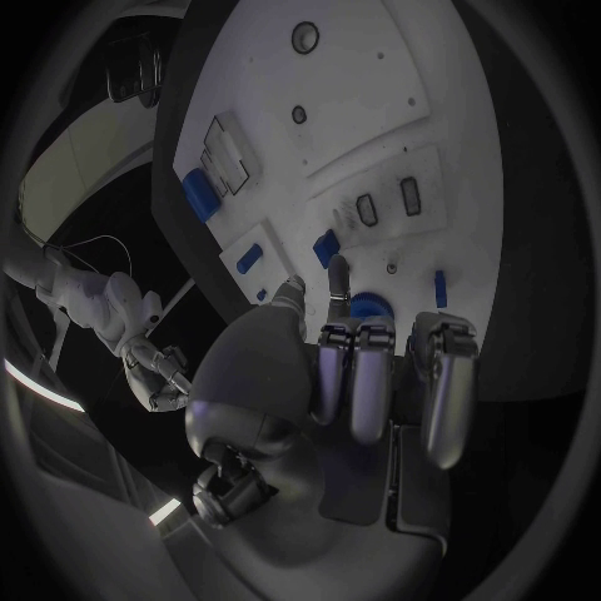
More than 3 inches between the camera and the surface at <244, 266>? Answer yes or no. Yes.
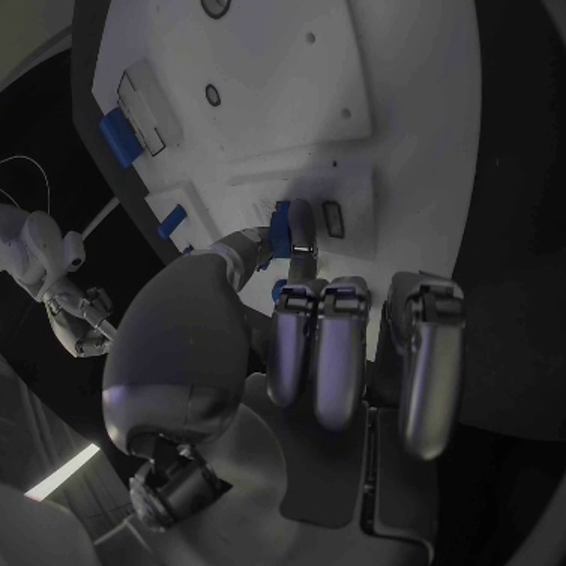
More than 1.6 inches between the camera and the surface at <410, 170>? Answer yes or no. Yes.
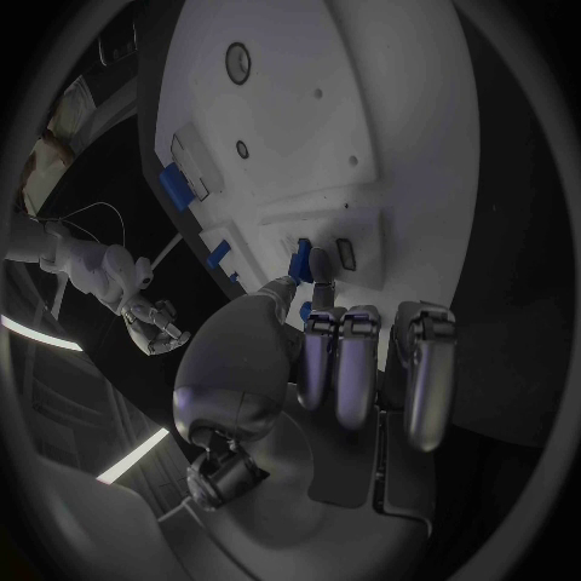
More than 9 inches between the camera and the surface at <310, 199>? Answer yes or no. No.
